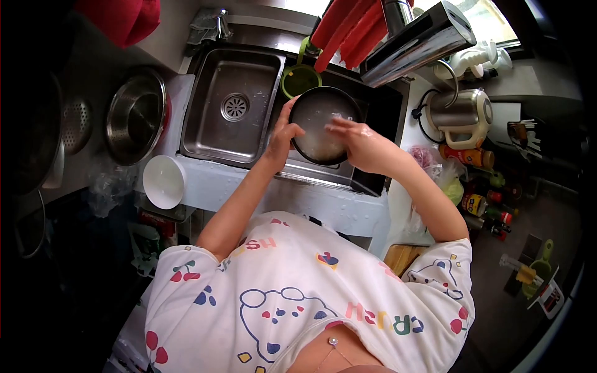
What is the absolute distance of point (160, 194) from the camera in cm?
40.6

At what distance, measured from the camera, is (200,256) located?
0.857 ft

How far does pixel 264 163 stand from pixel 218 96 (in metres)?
0.378

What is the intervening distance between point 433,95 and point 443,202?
1.595 feet

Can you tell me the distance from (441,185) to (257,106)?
63.9 centimetres

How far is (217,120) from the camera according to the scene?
55.3cm

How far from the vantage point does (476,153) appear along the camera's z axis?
0.405 meters

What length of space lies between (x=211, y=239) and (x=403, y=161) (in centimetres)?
35.7

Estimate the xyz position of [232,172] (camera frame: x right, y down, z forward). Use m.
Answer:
(-0.190, -0.035, 0.489)

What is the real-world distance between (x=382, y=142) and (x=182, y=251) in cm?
36.9

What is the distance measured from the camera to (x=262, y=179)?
1.145 feet

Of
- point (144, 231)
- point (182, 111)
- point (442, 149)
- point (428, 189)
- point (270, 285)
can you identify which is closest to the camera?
point (270, 285)

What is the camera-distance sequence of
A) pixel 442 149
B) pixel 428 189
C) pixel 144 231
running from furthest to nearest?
1. pixel 144 231
2. pixel 442 149
3. pixel 428 189

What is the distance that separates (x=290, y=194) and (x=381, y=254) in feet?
1.343

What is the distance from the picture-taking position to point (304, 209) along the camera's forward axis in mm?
541

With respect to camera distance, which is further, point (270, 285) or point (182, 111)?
point (182, 111)

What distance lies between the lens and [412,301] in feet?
0.646

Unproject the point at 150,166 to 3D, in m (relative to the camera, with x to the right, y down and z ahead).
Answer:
(-0.414, -0.052, 0.393)

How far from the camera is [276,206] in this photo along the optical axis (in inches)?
20.79

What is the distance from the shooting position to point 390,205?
1.914 ft

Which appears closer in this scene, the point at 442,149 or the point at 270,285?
the point at 270,285

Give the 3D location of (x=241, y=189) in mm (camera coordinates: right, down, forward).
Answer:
(-114, 7, 343)
